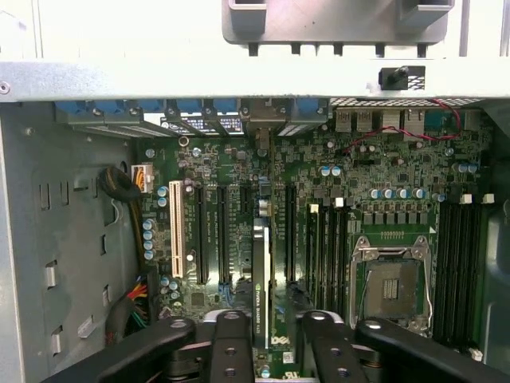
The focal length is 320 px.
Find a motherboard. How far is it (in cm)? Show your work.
Pixel: (324, 219)
Edge pixels: (157, 268), (483, 218)
Span in pixels = √((483 − 157)² + (268 − 218)²) = 330 px
Physical span ≈ 30.6 cm
Depth = focal length × physical span ÷ span in pixels = 320 × 30.6 ÷ 330 = 29.7 cm
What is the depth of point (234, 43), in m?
0.288
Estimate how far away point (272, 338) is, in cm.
30.0
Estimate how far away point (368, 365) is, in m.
0.094
